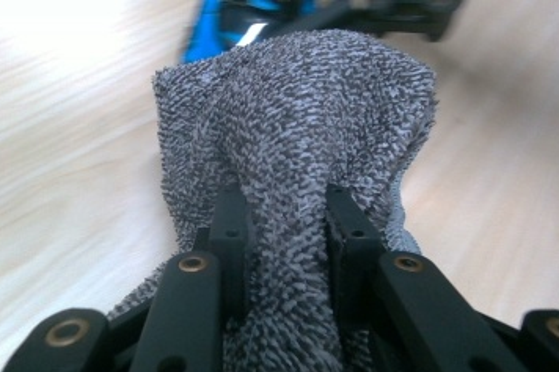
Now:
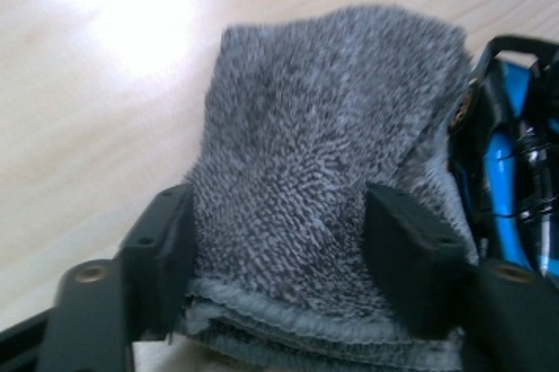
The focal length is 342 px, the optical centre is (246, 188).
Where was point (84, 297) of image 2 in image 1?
on the gripper
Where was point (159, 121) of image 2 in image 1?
out of view
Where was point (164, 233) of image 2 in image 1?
on the gripper
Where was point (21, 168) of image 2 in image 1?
out of view
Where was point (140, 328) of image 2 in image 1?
on the gripper
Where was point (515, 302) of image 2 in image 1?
on the gripper
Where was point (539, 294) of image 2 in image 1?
on the gripper
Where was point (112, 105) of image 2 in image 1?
out of view
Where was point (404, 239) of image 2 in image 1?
on the gripper
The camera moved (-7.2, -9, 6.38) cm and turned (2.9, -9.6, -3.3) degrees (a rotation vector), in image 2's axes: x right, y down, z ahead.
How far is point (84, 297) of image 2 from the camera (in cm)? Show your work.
In image 1: it moves with the camera, so can't triangulate
Depth ≈ 6.0 cm
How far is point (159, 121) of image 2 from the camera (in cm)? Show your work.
In image 1: out of view, so can't triangulate
Depth ≈ 15.3 cm
